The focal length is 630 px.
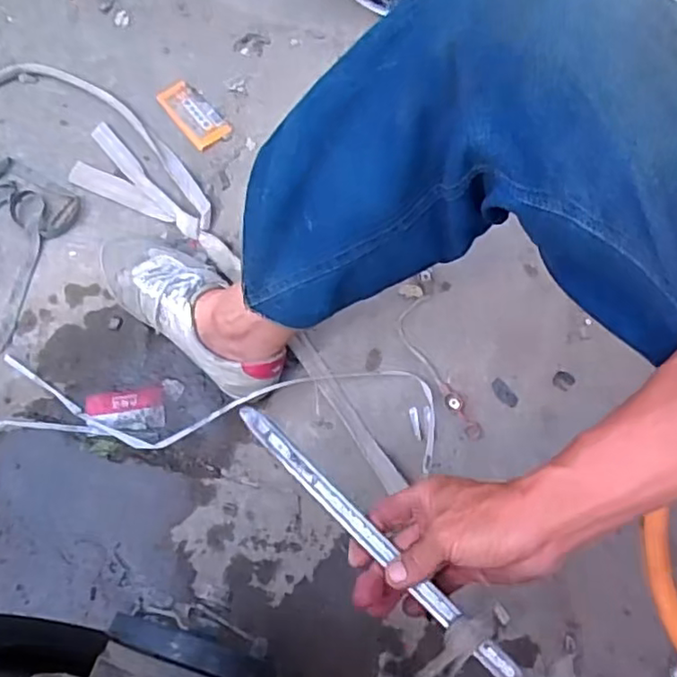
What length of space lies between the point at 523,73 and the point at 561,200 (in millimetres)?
81

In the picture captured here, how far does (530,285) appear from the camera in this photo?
30.04 inches

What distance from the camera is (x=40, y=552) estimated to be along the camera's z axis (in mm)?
687

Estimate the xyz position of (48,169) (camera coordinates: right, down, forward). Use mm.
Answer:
(-382, -223, 831)

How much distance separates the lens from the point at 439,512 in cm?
45.0

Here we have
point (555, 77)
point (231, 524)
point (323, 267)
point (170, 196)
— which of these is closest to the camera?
point (555, 77)

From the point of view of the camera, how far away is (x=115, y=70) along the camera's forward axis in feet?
2.862

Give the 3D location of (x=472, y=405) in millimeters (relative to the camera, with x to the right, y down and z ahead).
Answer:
(151, 76, 718)

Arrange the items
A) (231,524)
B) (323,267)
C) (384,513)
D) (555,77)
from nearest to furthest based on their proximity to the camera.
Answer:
1. (555,77)
2. (384,513)
3. (323,267)
4. (231,524)

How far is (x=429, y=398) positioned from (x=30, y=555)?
46.7 cm

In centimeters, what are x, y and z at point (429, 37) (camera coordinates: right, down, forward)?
(5.6, -18.6, 38.8)

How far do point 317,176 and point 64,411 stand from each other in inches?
17.44

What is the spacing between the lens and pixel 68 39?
0.888m

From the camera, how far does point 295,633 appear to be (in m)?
0.650

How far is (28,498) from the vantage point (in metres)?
0.707

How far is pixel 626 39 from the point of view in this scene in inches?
13.69

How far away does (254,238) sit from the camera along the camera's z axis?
57.8 cm

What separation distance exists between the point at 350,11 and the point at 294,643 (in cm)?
80.4

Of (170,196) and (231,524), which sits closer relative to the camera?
(231,524)

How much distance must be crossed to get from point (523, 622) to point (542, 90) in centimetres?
51.9

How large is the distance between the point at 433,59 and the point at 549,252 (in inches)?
5.98

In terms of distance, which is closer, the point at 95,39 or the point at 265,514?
the point at 265,514

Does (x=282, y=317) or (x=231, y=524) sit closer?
(x=282, y=317)
